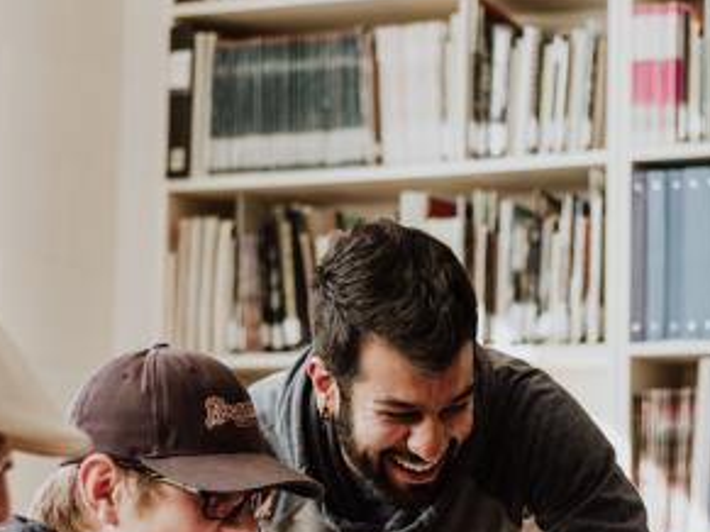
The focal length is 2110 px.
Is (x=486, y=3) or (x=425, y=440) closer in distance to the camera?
(x=425, y=440)

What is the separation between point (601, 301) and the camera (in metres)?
4.18

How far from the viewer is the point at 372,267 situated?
2622 mm

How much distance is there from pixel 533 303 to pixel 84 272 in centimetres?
102

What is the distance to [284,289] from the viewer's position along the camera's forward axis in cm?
446

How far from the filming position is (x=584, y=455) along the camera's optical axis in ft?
8.99

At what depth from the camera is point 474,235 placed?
14.1 ft

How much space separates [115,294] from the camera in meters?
4.69

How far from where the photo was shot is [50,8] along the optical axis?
4.55m

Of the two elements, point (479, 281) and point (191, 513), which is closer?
point (191, 513)

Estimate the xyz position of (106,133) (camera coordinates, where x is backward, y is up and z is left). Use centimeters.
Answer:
(-469, 29, 55)

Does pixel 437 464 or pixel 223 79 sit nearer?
pixel 437 464

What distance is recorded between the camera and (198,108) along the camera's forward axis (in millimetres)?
4603

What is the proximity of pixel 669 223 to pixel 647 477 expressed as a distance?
0.49 metres

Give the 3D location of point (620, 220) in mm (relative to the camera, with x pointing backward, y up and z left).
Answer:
(-4121, 88, -520)

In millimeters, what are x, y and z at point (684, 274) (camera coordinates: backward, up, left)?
(-4073, -16, -637)

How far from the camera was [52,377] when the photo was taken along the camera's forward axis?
176 inches

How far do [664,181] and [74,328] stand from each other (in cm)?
132

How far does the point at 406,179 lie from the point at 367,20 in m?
0.43

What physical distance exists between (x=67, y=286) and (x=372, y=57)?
820 mm

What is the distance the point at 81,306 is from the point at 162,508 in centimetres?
235
